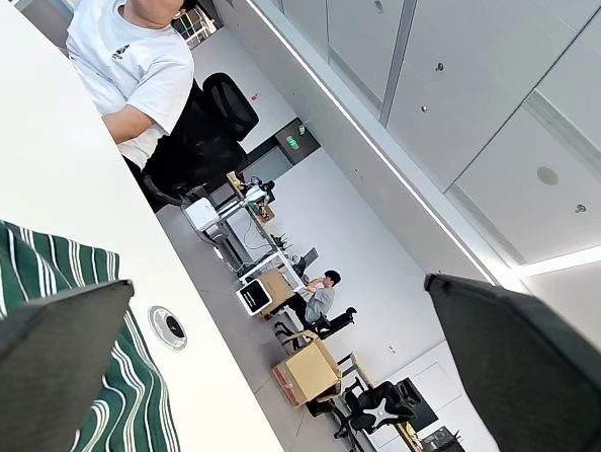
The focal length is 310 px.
<question>What's the distance from my viewpoint to the spot at pixel (137, 261) (inches)? No need to be exact. Tell me briefly.</question>
<answer>About 16 inches from the camera.</answer>
<question>What depth does the camera see the spot at pixel (140, 136) at (inches)? No need to be exact. Answer in a sentence.</question>
<answer>The depth is 43 inches.</answer>
<question>Where along the depth axis is the spot at pixel (35, 287), counting from the camera (inches)? No need to be exact. Tell me briefly.</question>
<answer>9 inches from the camera.</answer>
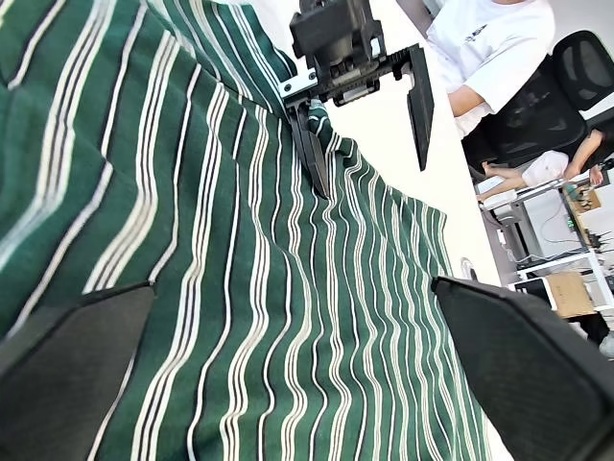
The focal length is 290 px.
<question>What's the distance from my viewpoint to the spot at pixel (100, 33) (inches)? No need to be exact. Tell me briefly.</question>
<answer>About 6 inches from the camera.</answer>
<question>What depth does the camera see the spot at pixel (190, 426) at (inches)? No need to be exact. Answer in a sentence.</question>
<answer>The depth is 5 inches.</answer>
<question>Where along the depth axis is the spot at pixel (156, 312), counting from the camera (inches)? No need to be exact. Tell me briefly.</question>
<answer>5 inches from the camera.</answer>
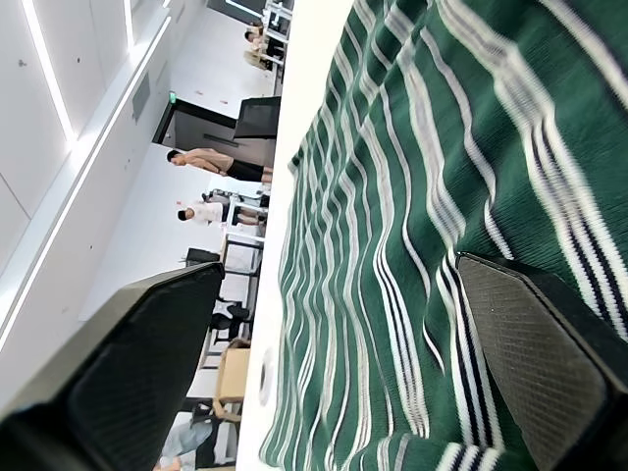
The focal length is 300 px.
<question>What's the distance from my viewpoint to the spot at pixel (332, 236) (inches)? No need to be exact. Tell me briefly.</question>
<answer>About 10 inches from the camera.</answer>
<question>What depth does the camera see the spot at pixel (452, 247) at (inches)? No need to be exact. Answer in a sentence.</question>
<answer>The depth is 5 inches.</answer>
<question>Where along the depth axis is the spot at pixel (297, 336), counting from the camera (inches)? No need to be exact. Tell me briefly.</question>
<answer>11 inches from the camera.</answer>
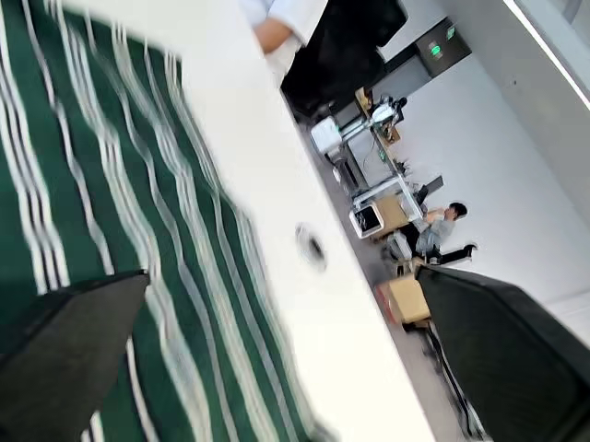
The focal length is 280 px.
<question>What's the distance from my viewpoint to the spot at pixel (114, 206) (inches)? No need to be exact. Tell me briefly.</question>
<answer>About 6 inches from the camera.</answer>
<question>What depth does the camera see the spot at pixel (442, 320) at (inches)? No need to be exact. Answer in a sentence.</question>
<answer>The depth is 3 inches.</answer>
<question>Where along the depth axis is the spot at pixel (154, 263), counting from the camera (inches)? No need to be exact. Tell me briefly.</question>
<answer>7 inches from the camera.</answer>
